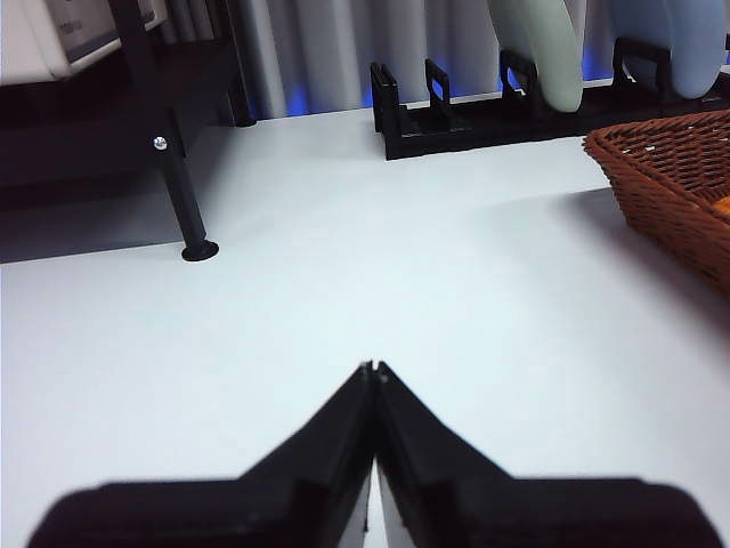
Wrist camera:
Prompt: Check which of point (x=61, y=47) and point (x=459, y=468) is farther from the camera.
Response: Point (x=61, y=47) lies farther out.

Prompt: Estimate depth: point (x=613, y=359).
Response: Approximately 27.9 centimetres.

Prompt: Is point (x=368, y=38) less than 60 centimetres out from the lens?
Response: Nope.

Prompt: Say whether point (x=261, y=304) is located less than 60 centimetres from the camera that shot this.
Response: Yep.

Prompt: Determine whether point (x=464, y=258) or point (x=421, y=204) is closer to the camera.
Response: Point (x=464, y=258) is nearer.

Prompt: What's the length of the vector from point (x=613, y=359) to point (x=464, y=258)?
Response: Estimated: 13.0 centimetres.

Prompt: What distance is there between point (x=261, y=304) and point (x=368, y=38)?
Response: 52.7 centimetres or so.

